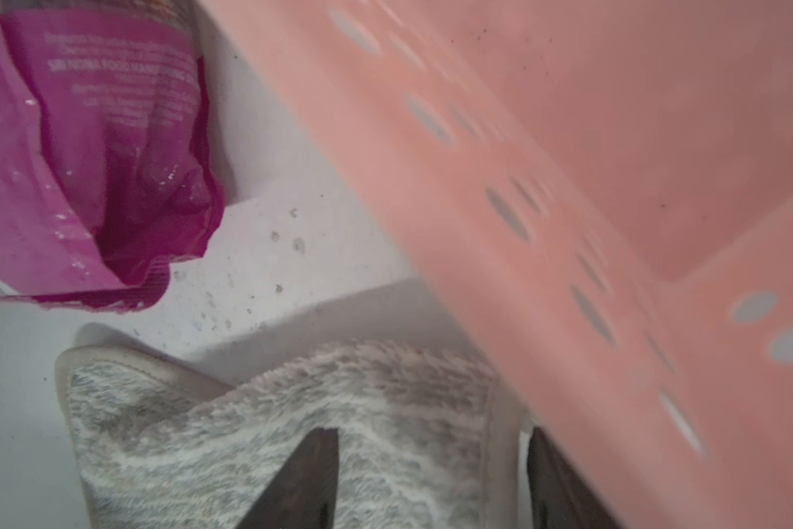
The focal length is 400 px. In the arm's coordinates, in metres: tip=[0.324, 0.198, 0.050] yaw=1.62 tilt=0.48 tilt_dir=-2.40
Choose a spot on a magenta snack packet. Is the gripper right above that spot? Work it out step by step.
Magenta snack packet: at (50, 189)
Spot straight below the gripper: (473, 382)
Error right in the picture ≈ -0.098 m
Error up in the picture ≈ 0.056 m
Picture right, in the arm's axes = (cos(yaw), sin(yaw)) = (cos(1.62), sin(1.62)) = (-0.049, 0.999)
Picture up, in the arm's axes = (-sin(yaw), cos(yaw)) = (-0.999, -0.049)
Move = error right * picture right + error up * picture up = -0.098 * (-0.049, 0.999) + 0.056 * (-0.999, -0.049) = (-0.051, -0.101) m
Target = tip + move = (0.324, 0.198) + (-0.051, -0.101) = (0.273, 0.097) m
Distance to move = sqrt((-0.051)^2 + (-0.101)^2) = 0.113 m
Lined up (within 0.02 m)? 0.113 >= 0.02, so no
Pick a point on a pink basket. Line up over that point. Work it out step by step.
Pink basket: at (657, 90)
Spot straight below the gripper: (473, 382)
Error right in the picture ≈ 0.047 m
Error up in the picture ≈ 0.081 m
Picture right, in the arm's axes = (cos(yaw), sin(yaw)) = (cos(1.62), sin(1.62)) = (-0.049, 0.999)
Picture up, in the arm's axes = (-sin(yaw), cos(yaw)) = (-0.999, -0.049)
Move = error right * picture right + error up * picture up = 0.047 * (-0.049, 0.999) + 0.081 * (-0.999, -0.049) = (-0.083, 0.043) m
Target = tip + move = (0.324, 0.198) + (-0.083, 0.043) = (0.241, 0.241) m
Distance to move = sqrt((-0.083)^2 + 0.043^2) = 0.093 m
Lined up before moving (within 0.02 m)? 0.093 >= 0.02, so no
